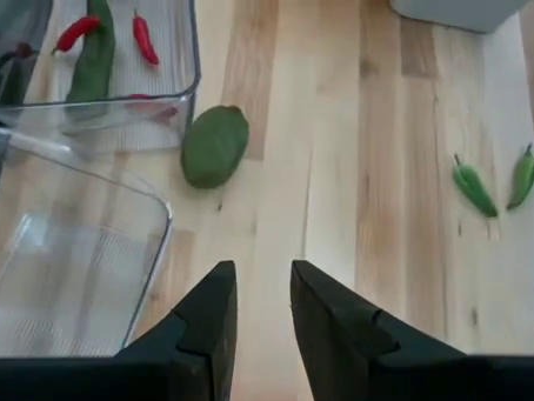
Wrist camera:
Please give the horizontal and the vertical move that line up the jaws with the red chili at <142, 35>. Use centimetres. Answer: Left by 10 centimeters, then up by 9 centimeters.
Quick one: depth of the red chili at <142, 35> (centimetres)? Answer: Around 37 centimeters.
